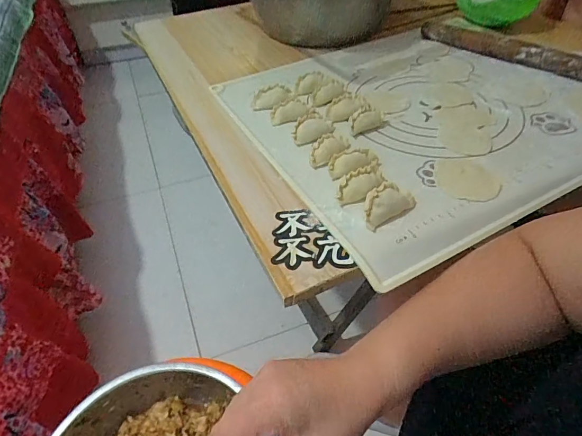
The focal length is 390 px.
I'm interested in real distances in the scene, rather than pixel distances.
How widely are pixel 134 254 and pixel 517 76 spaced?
0.948 meters

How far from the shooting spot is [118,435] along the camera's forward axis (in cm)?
42.2

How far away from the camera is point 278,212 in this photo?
38.8 centimetres

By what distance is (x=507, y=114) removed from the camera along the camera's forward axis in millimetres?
497

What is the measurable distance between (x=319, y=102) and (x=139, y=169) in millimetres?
1331

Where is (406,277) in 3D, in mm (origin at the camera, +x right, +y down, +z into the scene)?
(101, 52, 340)

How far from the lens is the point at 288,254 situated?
1.156 ft

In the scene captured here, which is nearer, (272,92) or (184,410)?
(184,410)

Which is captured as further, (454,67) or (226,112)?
(454,67)

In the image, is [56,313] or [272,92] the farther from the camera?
[56,313]

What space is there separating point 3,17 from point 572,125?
1.252 meters

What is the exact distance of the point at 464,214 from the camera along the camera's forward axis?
0.384 metres

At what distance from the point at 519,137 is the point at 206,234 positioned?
81.3 centimetres

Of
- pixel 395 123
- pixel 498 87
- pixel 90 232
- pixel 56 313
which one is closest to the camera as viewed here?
pixel 395 123

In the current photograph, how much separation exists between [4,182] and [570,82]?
936 mm

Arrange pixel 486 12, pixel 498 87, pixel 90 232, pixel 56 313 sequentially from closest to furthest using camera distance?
1. pixel 498 87
2. pixel 486 12
3. pixel 56 313
4. pixel 90 232

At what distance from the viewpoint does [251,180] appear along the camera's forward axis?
42.3cm

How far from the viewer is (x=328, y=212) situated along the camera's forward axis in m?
0.388

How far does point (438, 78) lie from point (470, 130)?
0.448 ft

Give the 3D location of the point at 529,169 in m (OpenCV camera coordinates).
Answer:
(0.255, -0.052, 0.417)

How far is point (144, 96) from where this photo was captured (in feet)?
5.146

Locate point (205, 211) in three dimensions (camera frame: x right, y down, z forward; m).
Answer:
(-0.242, -0.017, 1.108)

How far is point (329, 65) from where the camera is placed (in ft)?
2.045
